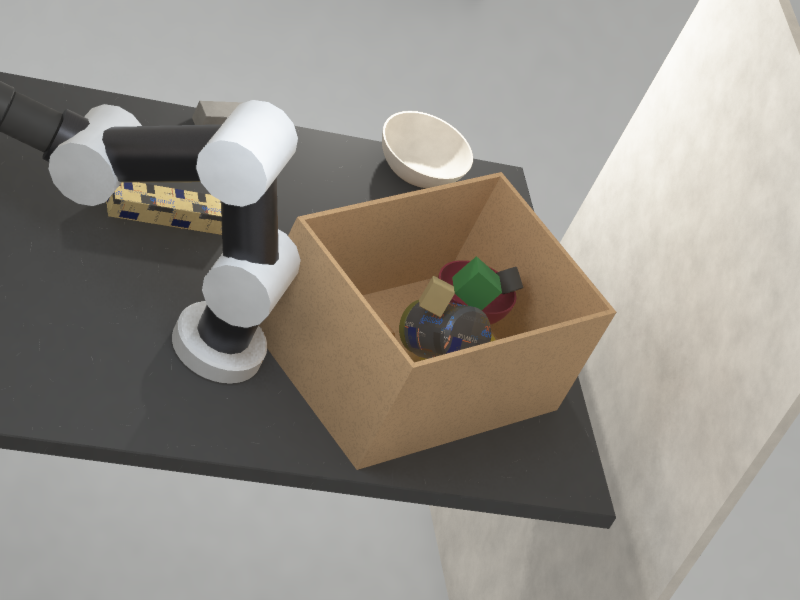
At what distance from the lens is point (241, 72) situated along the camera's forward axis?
229.16 inches

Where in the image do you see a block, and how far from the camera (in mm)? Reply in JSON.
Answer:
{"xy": [436, 296], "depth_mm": 3985}

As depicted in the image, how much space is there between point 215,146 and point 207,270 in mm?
425

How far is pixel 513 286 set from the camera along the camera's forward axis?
4120 mm

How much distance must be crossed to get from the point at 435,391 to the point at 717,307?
53.1 centimetres

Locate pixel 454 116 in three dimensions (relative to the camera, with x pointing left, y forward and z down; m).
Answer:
(-0.118, 5.991, -0.398)

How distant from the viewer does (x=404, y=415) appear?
390.8 centimetres

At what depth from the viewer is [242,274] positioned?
384.5cm

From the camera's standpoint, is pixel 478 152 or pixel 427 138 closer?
pixel 427 138

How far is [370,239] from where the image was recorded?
410.0 cm

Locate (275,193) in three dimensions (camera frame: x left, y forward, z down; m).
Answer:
(0.172, 3.822, -0.147)

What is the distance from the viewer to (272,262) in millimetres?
3872

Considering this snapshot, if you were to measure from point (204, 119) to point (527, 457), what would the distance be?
750 mm

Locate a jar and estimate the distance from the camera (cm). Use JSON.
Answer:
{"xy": [443, 330], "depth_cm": 399.1}

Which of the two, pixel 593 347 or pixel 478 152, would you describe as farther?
pixel 478 152

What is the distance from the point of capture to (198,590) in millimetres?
4766

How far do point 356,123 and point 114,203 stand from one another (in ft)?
5.84

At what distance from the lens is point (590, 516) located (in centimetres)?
407.4

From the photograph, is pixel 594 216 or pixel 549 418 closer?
pixel 549 418
